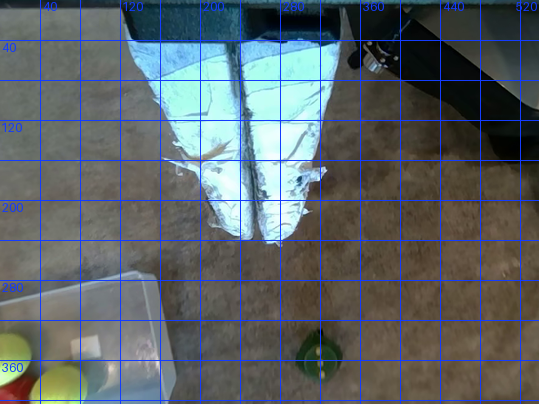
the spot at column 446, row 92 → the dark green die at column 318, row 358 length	36.4 cm
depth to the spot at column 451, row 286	56.8 cm
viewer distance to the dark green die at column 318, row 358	51.8 cm
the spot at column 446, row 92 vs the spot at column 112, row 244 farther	The spot at column 112, row 244
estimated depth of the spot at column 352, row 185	58.7 cm
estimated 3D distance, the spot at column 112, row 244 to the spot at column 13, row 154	21.0 cm
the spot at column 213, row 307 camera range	58.2 cm
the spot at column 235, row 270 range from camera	58.4 cm
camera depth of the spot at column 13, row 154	62.1 cm
